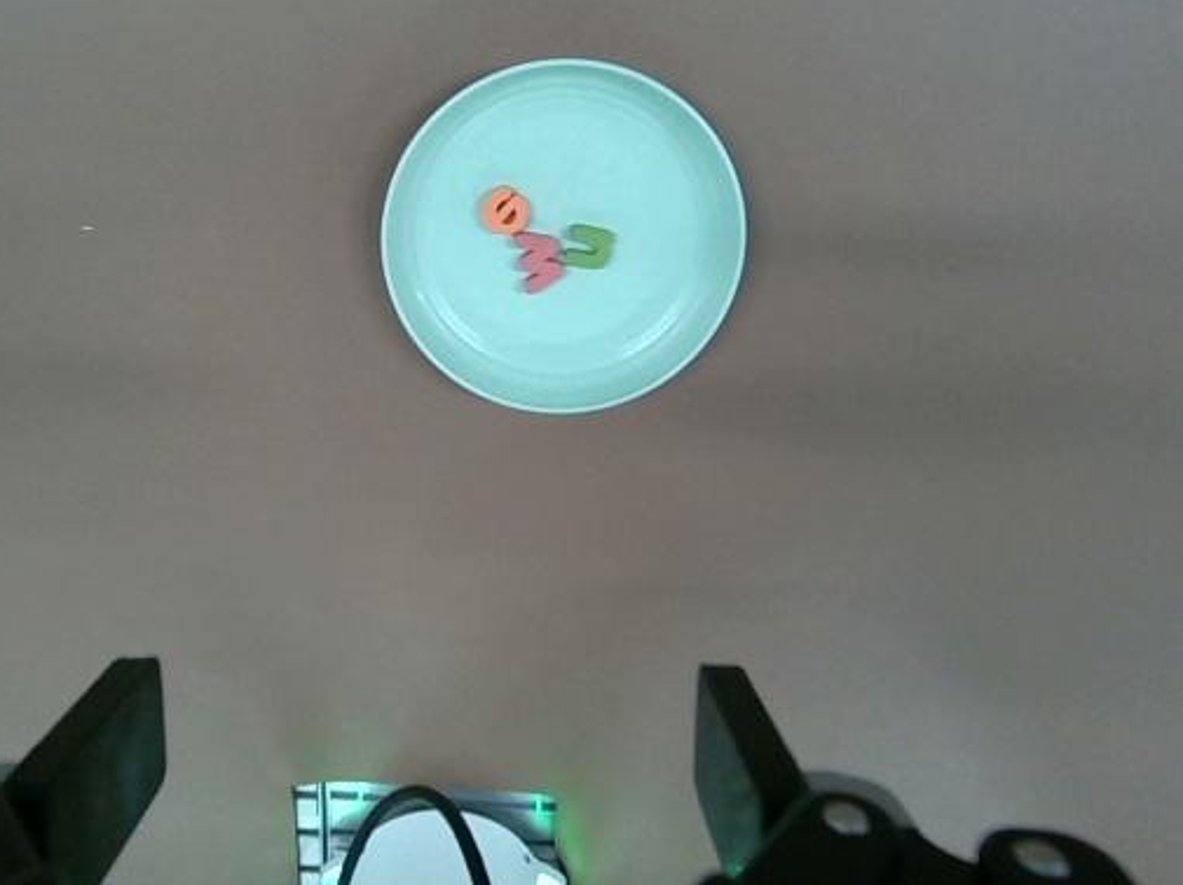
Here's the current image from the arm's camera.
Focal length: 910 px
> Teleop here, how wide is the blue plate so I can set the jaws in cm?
19.7
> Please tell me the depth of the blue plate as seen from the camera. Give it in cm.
49.3
